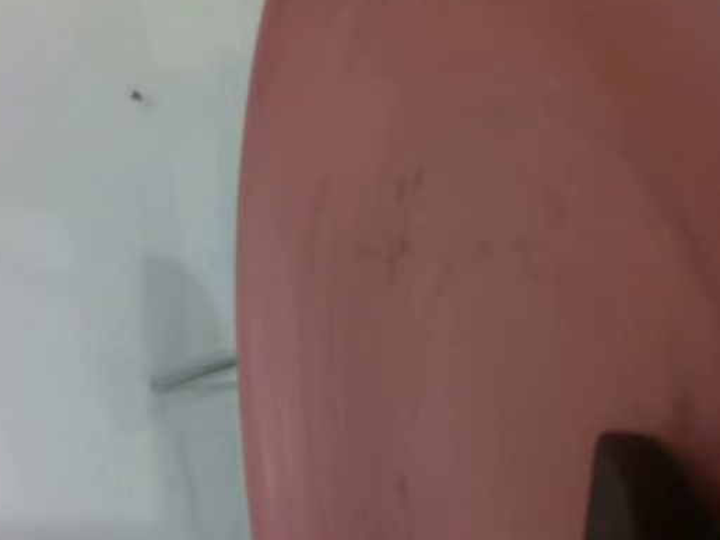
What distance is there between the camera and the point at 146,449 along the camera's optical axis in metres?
0.351

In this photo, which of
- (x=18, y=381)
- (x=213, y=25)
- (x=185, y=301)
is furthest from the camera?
(x=213, y=25)

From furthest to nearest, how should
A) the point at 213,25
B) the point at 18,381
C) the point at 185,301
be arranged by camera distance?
1. the point at 213,25
2. the point at 185,301
3. the point at 18,381

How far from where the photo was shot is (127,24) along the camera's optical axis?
39.8 centimetres

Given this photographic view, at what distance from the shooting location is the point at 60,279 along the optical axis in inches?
13.96

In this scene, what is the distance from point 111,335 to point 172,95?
0.117 metres

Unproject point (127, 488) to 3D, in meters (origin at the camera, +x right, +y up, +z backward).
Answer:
(-0.094, -0.089, -0.344)

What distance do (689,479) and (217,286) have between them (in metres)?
0.291

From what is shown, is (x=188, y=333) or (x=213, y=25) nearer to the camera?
(x=188, y=333)

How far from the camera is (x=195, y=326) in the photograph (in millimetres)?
373

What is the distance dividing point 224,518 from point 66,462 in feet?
0.225

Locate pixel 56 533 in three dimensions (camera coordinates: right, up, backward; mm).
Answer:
(-118, -102, -329)

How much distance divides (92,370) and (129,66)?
0.141 meters

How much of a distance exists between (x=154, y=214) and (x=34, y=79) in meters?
0.077

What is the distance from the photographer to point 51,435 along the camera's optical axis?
337 mm

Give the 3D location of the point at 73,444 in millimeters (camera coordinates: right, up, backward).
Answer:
(-115, -70, -340)

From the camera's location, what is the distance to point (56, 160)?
367 millimetres

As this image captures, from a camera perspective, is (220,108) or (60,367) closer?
(60,367)

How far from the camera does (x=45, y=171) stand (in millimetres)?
364

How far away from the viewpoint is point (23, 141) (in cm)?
36.4

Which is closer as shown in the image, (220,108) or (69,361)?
(69,361)

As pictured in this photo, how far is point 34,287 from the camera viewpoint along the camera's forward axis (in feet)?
1.147

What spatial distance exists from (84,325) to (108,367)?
2.0 cm
